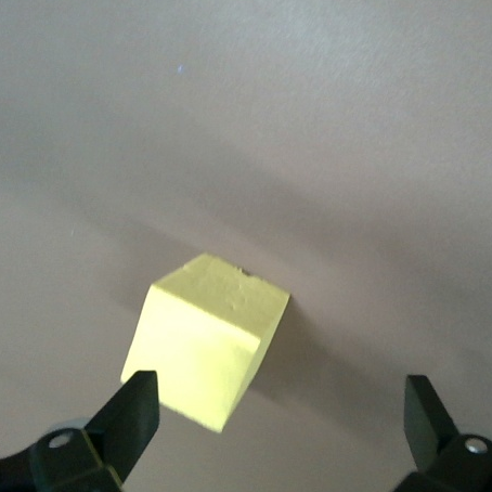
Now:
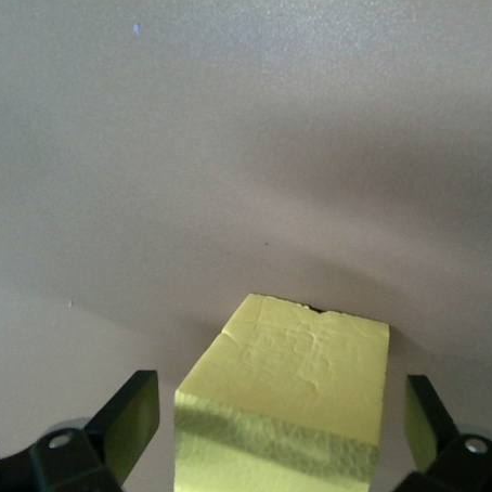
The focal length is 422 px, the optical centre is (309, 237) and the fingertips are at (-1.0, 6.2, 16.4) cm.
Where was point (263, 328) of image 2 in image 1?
[209, 273]
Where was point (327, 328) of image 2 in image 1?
[250, 284]
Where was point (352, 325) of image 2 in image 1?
[266, 287]
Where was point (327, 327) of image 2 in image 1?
[250, 284]
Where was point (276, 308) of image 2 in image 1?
[220, 266]
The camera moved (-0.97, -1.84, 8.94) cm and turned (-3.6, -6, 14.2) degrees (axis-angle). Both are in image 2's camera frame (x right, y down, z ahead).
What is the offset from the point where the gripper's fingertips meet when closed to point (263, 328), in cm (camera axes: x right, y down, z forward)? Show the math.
Match in image 1: (209, 273)
Lens distortion: small
Without the rotation = (209, 273) rotated by (3.6, 6, -14.2) degrees = (263, 264)
Disparity in y = 264 − 328 = -64 px
Pixels from centre = 264 − 237 = 27 px
Depth = (focal length × move down − pixels from centre × move ahead) / disparity = (422 × (-1.84) − 27 × 8.94) / (-64) = (-776.48 − 241.38) / (-64) = -1017.86 / (-64) = 15.9 cm
Right of the camera = (x − centre x) × depth / focal length = (263 − 309) × 15.9 / 422 = -1.7 cm
Down from the camera = (y − centre y) × depth / focal length = (328 − 237) × 15.9 / 422 = 3.4 cm
From the fingertips = (right, down, depth) − fingertips = (-1.7, 3.4, 15.9) − (-1.0, 6.2, 16.4) = (-0.7, -2.8, -0.5) cm
Between the fingers? no
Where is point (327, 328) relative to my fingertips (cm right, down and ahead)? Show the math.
Match in image 1: (250, 284)
Lens distortion: small
Without the rotation = (250, 284) rotated by (3.6, 6, -14.2) degrees = (304, 265)
Disparity in y = 265 − 328 = -63 px
Pixels from centre = 265 − 237 = 28 px
Depth = (focal length × move down − pixels from centre × move ahead) / disparity = (422 × (-1.84) − 28 × 8.94) / (-63) = (-776.48 − 250.32) / (-63) = -1026.8 / (-63) = 16.3 cm
Right of the camera = (x − centre x) × depth / focal length = (327 − 309) × 16.3 / 422 = 0.7 cm
Down from the camera = (y − centre y) × depth / focal length = (328 − 237) × 16.3 / 422 = 3.5 cm
From the fingertips = (right, down, depth) − fingertips = (0.7, 3.5, 16.3) − (-1.0, 6.2, 16.4) = (1.7, -2.7, -0.1) cm
Between the fingers? no
